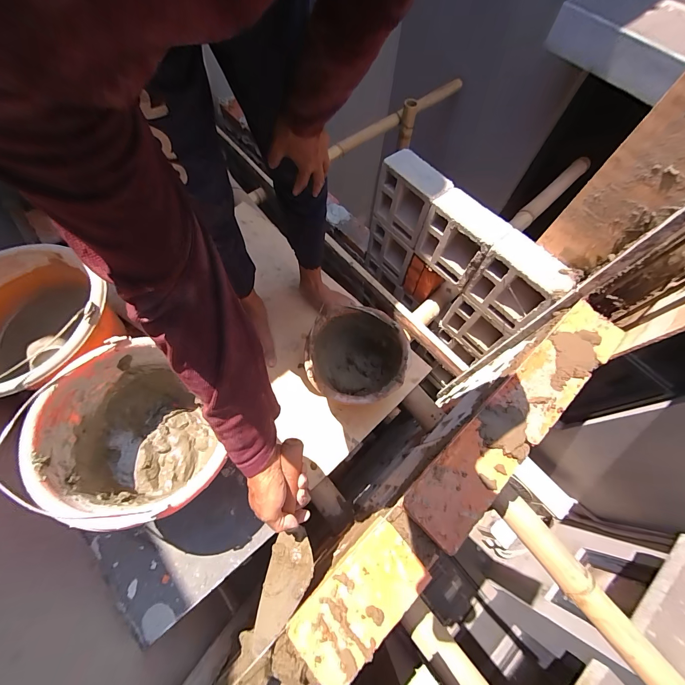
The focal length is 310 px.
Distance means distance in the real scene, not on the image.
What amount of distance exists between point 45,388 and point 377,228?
3.281 feet

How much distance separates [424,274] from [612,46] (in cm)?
93.9

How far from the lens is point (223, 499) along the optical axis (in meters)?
0.525

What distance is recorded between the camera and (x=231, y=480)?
1.767ft

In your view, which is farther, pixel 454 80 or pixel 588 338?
pixel 454 80

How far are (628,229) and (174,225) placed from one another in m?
0.799

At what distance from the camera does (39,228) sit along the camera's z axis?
3.656 feet

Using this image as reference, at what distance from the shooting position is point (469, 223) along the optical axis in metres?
0.872

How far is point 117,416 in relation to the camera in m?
0.505

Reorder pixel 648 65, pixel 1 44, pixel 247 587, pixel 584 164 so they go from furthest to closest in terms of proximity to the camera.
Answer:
pixel 584 164 → pixel 648 65 → pixel 247 587 → pixel 1 44

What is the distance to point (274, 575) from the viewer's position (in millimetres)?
478

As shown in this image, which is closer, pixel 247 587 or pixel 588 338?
pixel 588 338

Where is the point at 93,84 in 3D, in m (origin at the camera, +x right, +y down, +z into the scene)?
(-0.120, -0.124, 0.150)

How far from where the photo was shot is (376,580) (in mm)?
441

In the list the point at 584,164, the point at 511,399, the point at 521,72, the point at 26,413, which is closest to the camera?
the point at 26,413

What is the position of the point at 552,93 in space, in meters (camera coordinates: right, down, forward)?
(0.987, -1.171, 1.469)

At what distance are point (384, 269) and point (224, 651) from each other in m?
1.131

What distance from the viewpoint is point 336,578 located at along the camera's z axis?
0.434 m

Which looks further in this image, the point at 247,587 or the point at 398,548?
the point at 247,587

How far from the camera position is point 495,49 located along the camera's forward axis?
59.89 inches

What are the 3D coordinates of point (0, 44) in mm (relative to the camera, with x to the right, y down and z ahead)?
(-129, -112, 118)

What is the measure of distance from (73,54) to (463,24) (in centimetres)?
213.3

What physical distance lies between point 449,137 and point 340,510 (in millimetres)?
1968
